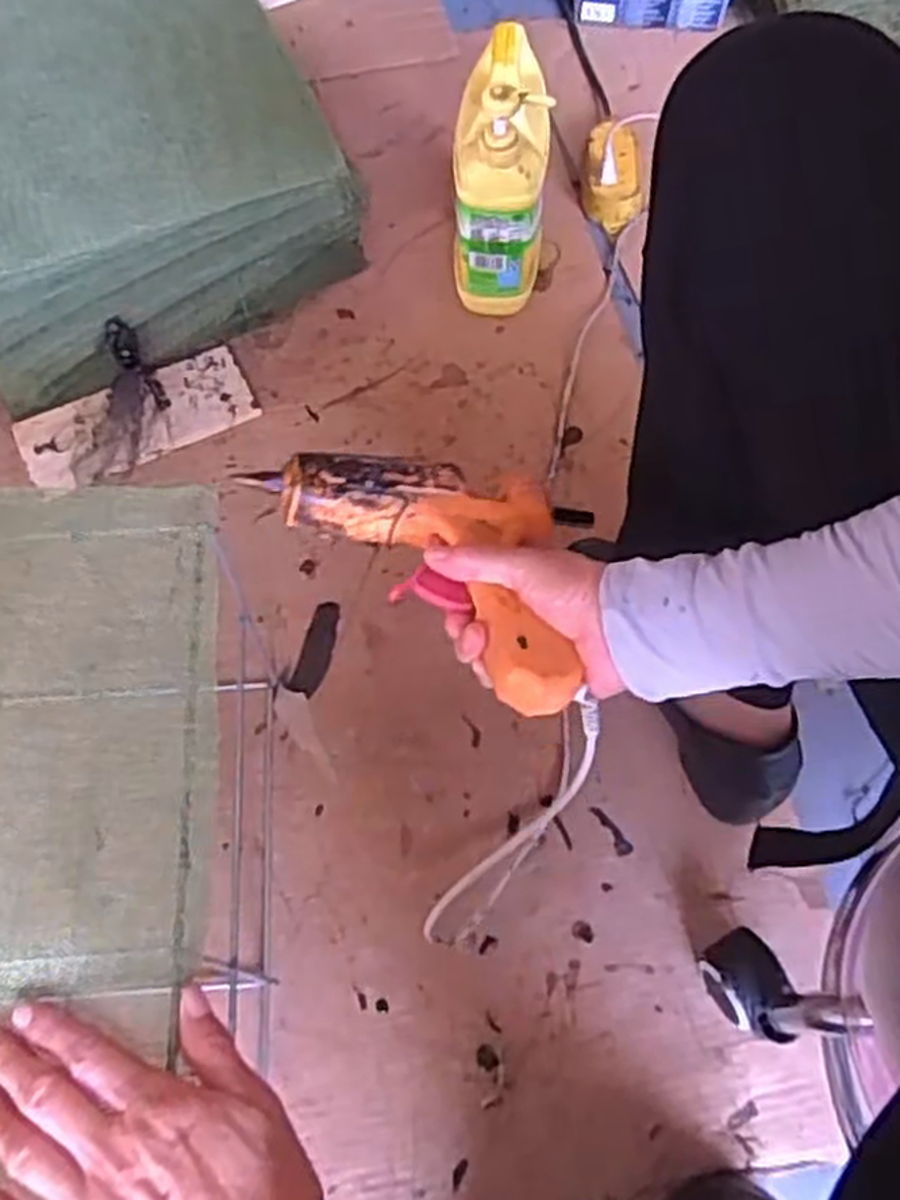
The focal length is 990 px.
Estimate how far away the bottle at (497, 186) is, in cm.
85.4
